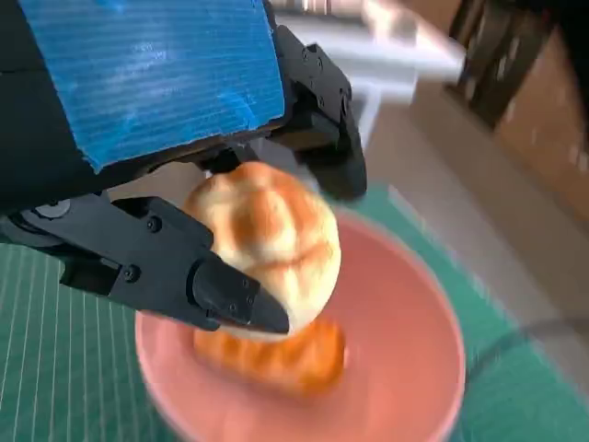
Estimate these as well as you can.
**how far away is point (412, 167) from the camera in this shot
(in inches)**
The camera is 85.0 in from point (412, 167).

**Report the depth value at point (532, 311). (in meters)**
About 1.463 m from the camera.

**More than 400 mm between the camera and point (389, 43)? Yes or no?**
Yes.

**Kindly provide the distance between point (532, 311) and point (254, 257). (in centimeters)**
Estimated: 169.6 cm.

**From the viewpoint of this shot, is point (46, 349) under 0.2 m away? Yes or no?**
No.

